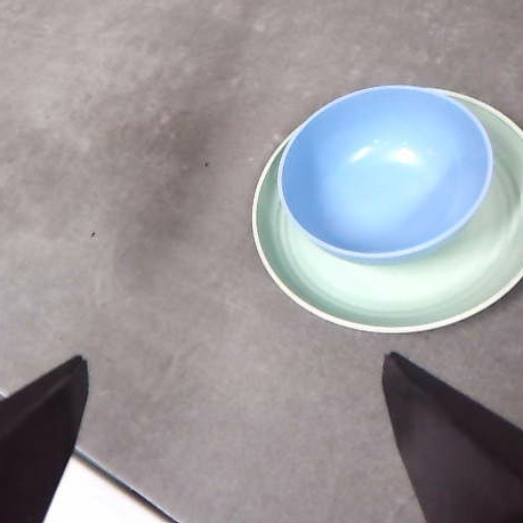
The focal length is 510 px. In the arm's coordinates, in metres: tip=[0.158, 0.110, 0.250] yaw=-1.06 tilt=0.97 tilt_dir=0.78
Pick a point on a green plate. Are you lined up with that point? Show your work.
Green plate: at (500, 274)
Spot straight below the gripper: (373, 487)
Offset right in the picture ≈ 0.097 m
Offset up in the picture ≈ 0.118 m
Picture right, in the arm's axes = (cos(yaw), sin(yaw)) = (cos(-1.06), sin(-1.06)) = (0.489, -0.872)
Picture up, in the arm's axes = (-sin(yaw), cos(yaw)) = (0.872, 0.489)
Move = offset right * picture right + offset up * picture up = 0.097 * (0.489, -0.872) + 0.118 * (0.872, 0.489) = (0.150, -0.027) m
New position = tip + move = (0.158, 0.110) + (0.150, -0.027) = (0.308, 0.083) m
Length of the move = sqrt(0.150^2 + (-0.027)^2) = 0.152 m
Lined up (within 0.02 m)? 0.152 >= 0.02, so no
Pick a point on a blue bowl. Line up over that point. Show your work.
Blue bowl: at (385, 169)
Spot straight below the gripper: (373, 487)
Offset right in the picture ≈ 0.041 m
Offset up in the picture ≈ 0.223 m
Picture right, in the arm's axes = (cos(yaw), sin(yaw)) = (cos(-1.06), sin(-1.06)) = (0.489, -0.872)
Picture up, in the arm's axes = (-sin(yaw), cos(yaw)) = (0.872, 0.489)
Move = offset right * picture right + offset up * picture up = 0.041 * (0.489, -0.872) + 0.223 * (0.872, 0.489) = (0.215, 0.073) m
New position = tip + move = (0.158, 0.110) + (0.215, 0.073) = (0.373, 0.183) m
Length of the move = sqrt(0.215^2 + 0.073^2) = 0.227 m
Lined up to begin with (within 0.02 m)? 0.227 >= 0.02, so no
